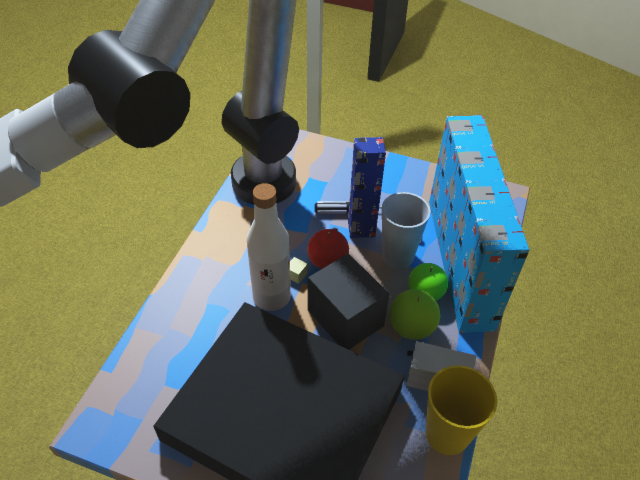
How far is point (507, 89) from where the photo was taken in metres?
2.880

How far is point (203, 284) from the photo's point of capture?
3.353 ft

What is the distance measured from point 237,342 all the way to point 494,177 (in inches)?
16.99

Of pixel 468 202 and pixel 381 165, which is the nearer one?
pixel 468 202

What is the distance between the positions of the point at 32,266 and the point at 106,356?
0.476 m

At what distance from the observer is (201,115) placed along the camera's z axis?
8.948 feet

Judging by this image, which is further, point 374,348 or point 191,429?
point 374,348

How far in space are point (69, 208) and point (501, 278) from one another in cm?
190.7

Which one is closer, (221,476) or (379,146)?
(221,476)

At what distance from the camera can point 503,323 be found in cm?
206.9

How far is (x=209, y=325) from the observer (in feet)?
3.190

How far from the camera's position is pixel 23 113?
0.680 metres

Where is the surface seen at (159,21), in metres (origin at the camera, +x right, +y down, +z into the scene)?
(-0.165, -0.225, 0.660)

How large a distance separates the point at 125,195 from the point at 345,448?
1.834 meters

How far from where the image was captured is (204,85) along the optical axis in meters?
2.864

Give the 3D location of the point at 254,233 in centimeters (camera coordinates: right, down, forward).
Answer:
(-9.0, -0.9, 87.8)

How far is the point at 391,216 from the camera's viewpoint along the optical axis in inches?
40.42
